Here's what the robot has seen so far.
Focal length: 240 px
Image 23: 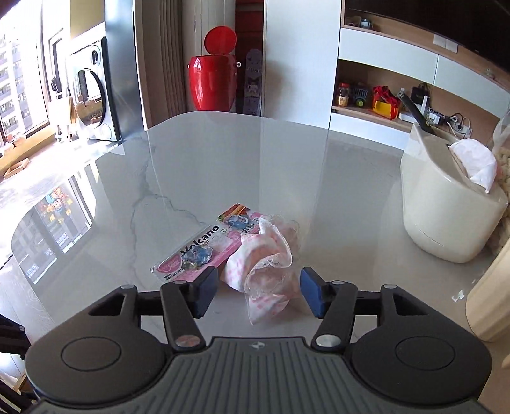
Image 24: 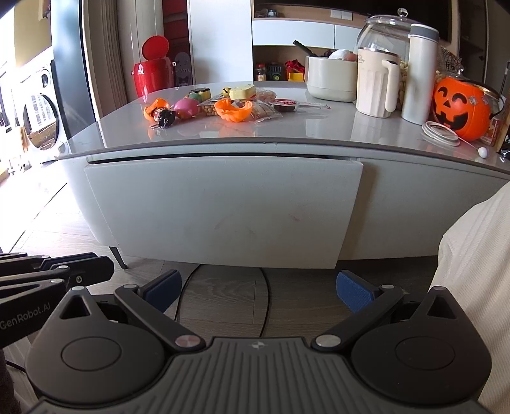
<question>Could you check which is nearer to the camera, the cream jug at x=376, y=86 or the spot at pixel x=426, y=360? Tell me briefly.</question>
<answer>I'd say the spot at pixel x=426, y=360.</answer>
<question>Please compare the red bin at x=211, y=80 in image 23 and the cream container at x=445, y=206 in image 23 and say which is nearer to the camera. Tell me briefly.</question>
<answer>The cream container is closest.</answer>
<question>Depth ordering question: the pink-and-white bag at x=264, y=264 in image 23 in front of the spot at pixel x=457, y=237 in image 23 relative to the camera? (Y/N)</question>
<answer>Y</answer>
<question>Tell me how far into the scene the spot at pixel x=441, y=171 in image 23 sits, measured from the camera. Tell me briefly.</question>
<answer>Approximately 17.8 centimetres.</answer>
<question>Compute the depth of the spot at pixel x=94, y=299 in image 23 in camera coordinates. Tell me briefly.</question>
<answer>Roughly 15.7 centimetres from the viewpoint.</answer>
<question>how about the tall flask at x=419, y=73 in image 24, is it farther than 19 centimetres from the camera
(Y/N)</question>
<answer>Y</answer>
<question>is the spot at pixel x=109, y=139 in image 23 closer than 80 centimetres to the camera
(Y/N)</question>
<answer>N</answer>
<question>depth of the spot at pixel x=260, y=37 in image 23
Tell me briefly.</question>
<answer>Depth: 120.9 centimetres.</answer>
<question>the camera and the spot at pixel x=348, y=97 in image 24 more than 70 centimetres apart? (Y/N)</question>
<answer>N</answer>
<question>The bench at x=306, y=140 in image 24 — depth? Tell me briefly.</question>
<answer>I'd say 28.7 centimetres.</answer>
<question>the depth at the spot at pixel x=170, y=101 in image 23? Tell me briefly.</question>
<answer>About 122.9 centimetres from the camera.</answer>
